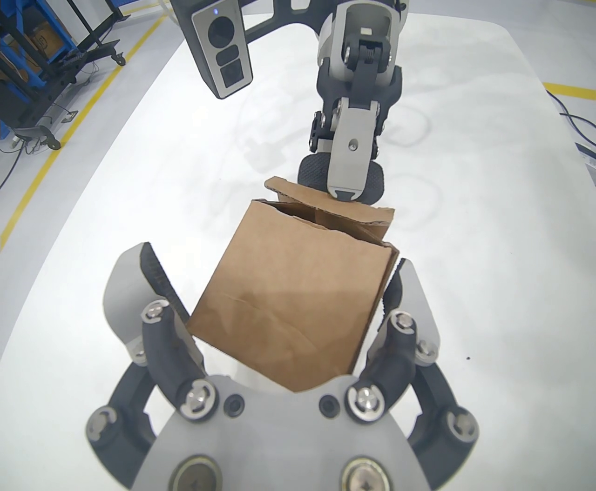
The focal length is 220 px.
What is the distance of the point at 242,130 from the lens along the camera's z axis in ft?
0.92

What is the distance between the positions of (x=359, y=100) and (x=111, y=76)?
8.370ft

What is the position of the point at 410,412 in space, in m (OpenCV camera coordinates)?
(0.088, 0.113, 0.147)

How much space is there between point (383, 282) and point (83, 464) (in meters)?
0.25

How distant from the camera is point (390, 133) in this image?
25.3cm

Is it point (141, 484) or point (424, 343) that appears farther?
point (424, 343)

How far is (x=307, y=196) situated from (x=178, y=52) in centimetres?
47.5

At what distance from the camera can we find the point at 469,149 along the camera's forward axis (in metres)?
0.23

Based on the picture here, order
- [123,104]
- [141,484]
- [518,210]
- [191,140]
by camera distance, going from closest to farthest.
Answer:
[141,484]
[518,210]
[191,140]
[123,104]

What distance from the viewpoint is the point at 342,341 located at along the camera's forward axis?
0.326 feet

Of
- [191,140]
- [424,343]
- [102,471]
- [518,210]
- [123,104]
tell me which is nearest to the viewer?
[424,343]

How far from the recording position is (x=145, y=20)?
7.151ft

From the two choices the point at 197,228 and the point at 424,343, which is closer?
the point at 424,343

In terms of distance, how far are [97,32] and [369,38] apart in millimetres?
3658

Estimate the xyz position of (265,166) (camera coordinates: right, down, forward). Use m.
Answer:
(-0.021, -0.095, 0.253)

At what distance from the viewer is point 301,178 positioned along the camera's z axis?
0.14m

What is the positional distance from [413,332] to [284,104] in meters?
0.31

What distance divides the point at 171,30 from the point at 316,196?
289.1 centimetres

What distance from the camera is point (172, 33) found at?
73.72 inches

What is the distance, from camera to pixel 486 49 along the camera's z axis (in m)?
0.31

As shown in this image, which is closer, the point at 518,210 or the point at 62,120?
the point at 518,210

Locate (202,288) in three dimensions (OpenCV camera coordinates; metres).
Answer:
(-0.074, 0.035, 0.201)

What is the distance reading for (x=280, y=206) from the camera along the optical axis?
133 millimetres
